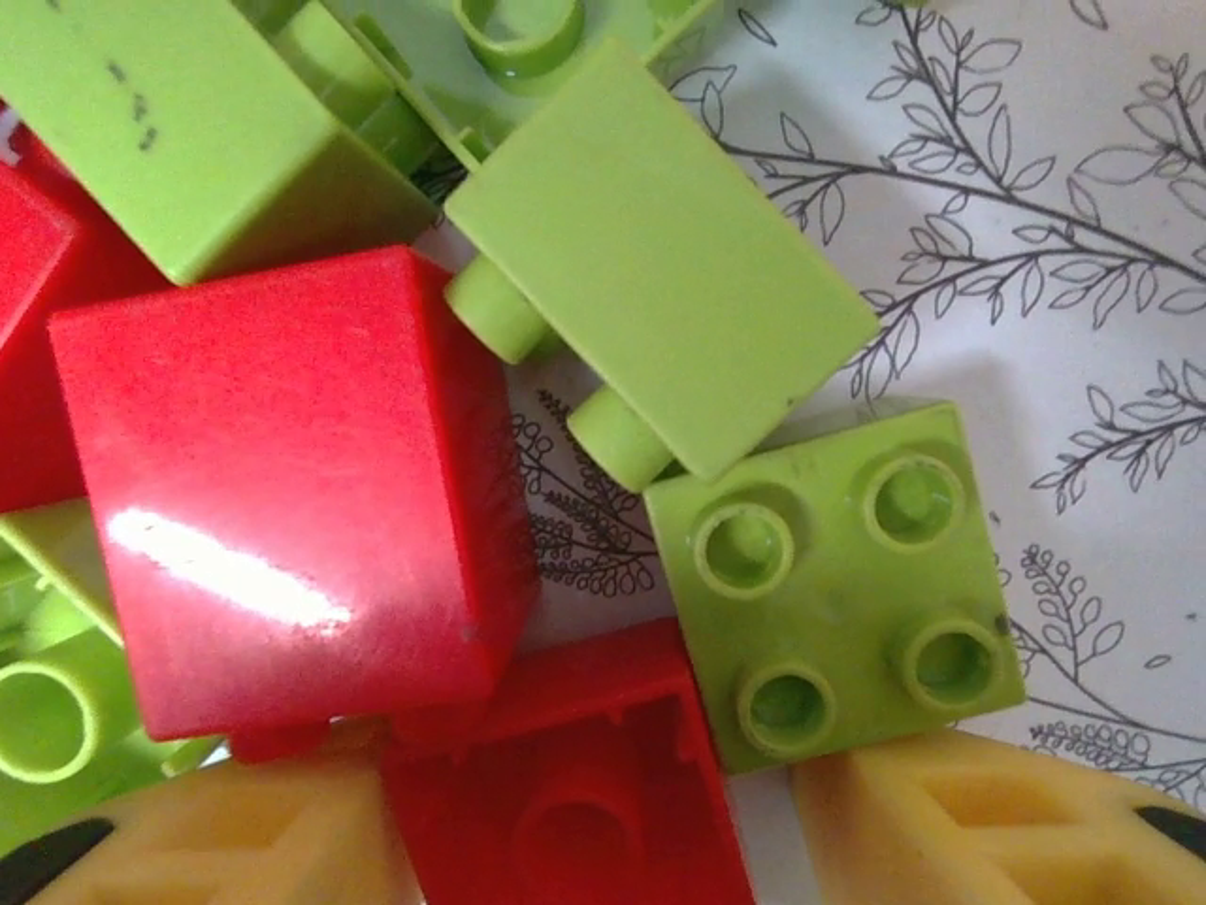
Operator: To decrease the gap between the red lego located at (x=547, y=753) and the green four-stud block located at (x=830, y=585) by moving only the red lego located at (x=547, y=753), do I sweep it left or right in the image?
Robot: right
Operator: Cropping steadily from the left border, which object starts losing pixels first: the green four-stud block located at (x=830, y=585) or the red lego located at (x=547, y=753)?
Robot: the red lego
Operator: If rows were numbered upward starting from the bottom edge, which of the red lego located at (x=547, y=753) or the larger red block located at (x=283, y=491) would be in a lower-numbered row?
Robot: the red lego
